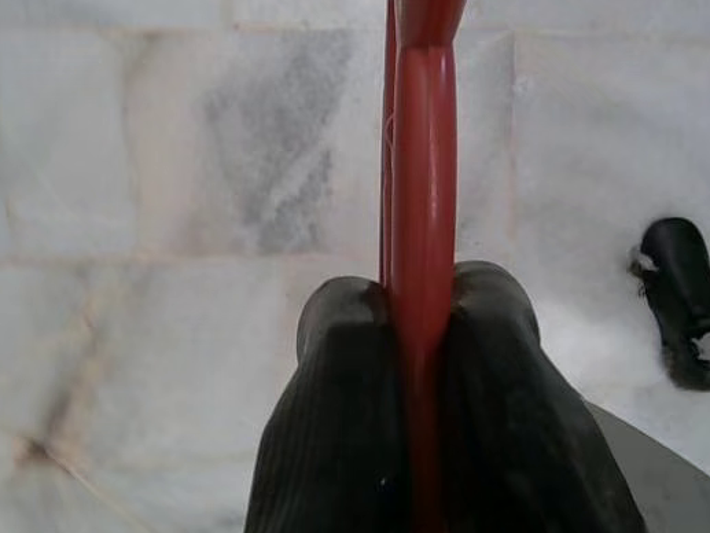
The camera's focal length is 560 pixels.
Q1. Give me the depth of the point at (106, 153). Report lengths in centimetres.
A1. The point at (106, 153) sits about 62.0 centimetres away.

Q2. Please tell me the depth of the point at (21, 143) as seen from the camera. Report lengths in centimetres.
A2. The point at (21, 143) sits about 62.3 centimetres away.

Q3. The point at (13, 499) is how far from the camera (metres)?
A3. Estimated at 0.650 metres.

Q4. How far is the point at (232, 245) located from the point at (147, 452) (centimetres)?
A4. Somewhere around 25.7 centimetres.

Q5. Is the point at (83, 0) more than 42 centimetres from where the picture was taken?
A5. Yes.

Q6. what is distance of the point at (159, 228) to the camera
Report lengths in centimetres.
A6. I'd estimate 62.3 centimetres.

